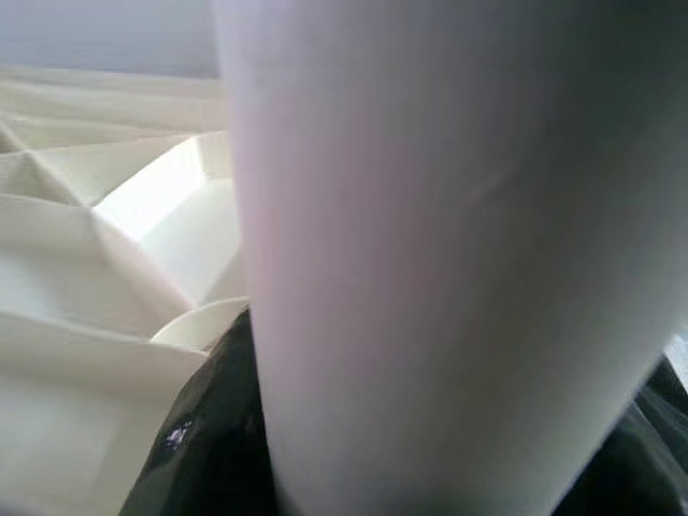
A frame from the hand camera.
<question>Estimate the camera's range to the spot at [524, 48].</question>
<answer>It's 38 millimeters away.</answer>
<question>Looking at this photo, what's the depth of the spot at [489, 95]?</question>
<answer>The camera is 40 millimeters from the spot at [489, 95].</answer>
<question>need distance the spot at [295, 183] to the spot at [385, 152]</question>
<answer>I get 10 millimeters.</answer>
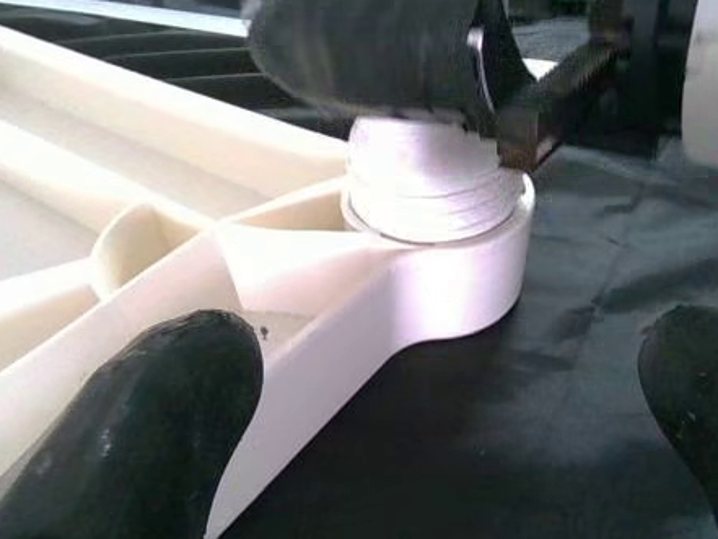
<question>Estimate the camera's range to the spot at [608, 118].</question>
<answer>It's 137 millimeters away.</answer>
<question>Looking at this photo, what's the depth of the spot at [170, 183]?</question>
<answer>The camera is 265 millimeters from the spot at [170, 183].</answer>
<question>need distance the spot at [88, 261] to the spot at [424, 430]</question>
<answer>I get 107 millimeters.</answer>
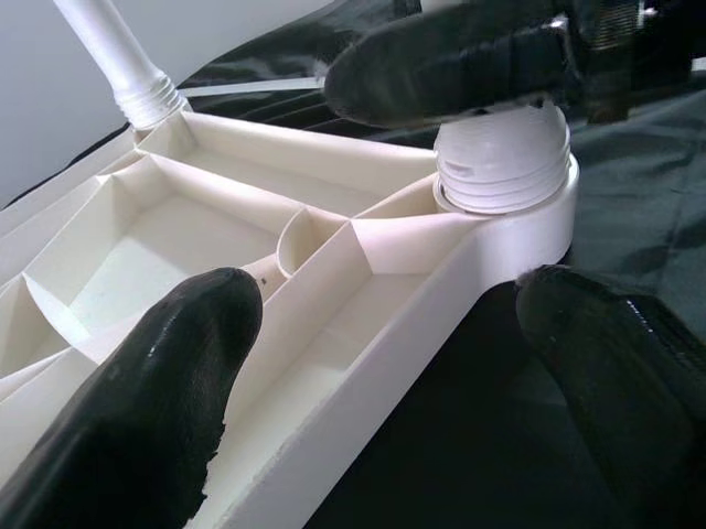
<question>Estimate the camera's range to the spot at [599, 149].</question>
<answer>It's 222 millimeters away.</answer>
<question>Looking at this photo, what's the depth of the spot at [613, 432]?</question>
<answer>The camera is 71 millimeters from the spot at [613, 432].</answer>
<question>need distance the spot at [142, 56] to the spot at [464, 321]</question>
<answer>I get 328 millimeters.</answer>
